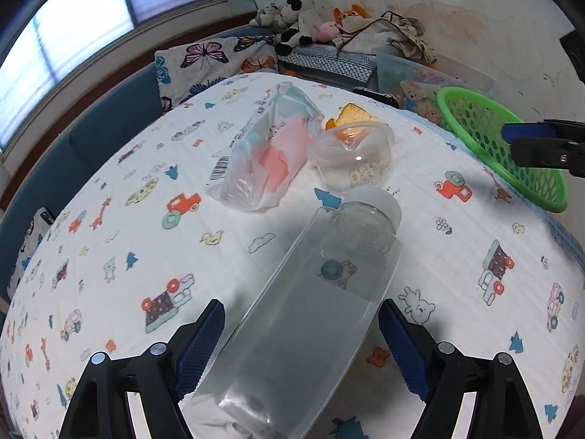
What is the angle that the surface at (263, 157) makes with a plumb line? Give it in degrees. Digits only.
29
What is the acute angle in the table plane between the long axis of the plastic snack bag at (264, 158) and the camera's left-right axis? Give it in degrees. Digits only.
61
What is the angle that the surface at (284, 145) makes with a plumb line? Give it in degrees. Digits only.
63
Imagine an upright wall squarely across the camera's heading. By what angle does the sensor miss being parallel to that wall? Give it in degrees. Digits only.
54
